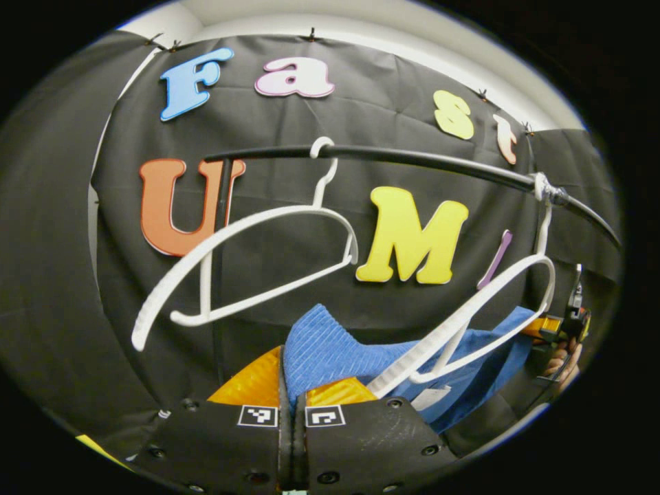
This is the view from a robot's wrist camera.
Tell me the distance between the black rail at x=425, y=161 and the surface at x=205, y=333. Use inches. Straight line: 28.4 inches.
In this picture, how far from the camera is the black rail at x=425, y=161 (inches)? It's roughly 7.3 inches from the lens.
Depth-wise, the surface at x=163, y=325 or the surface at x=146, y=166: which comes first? the surface at x=146, y=166
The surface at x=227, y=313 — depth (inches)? 5.6 inches from the camera.
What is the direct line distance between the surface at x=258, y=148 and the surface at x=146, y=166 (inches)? Best guess: 17.7 inches.
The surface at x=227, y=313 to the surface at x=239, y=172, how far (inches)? Just about 17.9 inches.
